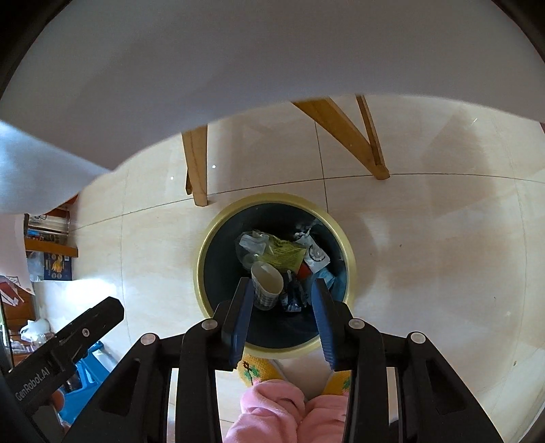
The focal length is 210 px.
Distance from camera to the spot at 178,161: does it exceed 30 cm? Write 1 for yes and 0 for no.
1
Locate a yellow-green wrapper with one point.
285,254
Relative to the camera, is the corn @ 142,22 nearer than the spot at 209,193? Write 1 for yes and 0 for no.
corn not found
